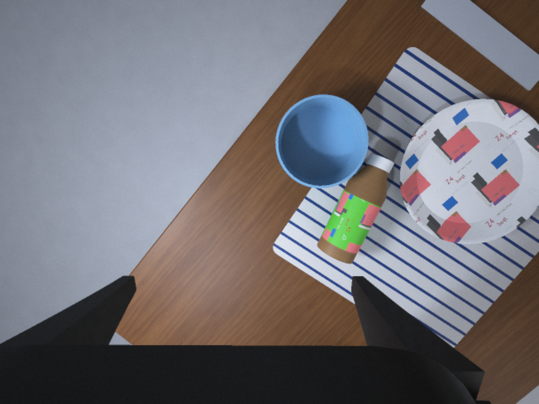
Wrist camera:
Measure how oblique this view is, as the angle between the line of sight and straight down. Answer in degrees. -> 10 degrees
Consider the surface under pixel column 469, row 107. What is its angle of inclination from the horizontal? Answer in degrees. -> 25 degrees
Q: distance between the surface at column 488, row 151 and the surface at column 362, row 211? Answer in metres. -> 0.184 m
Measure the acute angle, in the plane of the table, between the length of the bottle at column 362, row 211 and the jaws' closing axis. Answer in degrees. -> 66 degrees
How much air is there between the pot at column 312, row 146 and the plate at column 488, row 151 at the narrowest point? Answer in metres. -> 0.057 m
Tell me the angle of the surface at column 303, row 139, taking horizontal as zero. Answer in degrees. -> 0 degrees
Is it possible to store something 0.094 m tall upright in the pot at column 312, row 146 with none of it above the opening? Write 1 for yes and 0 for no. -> 0
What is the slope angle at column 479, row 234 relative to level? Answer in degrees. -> 25 degrees
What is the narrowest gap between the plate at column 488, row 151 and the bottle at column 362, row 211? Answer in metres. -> 0.016 m
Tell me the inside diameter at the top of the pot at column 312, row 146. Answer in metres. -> 0.098 m
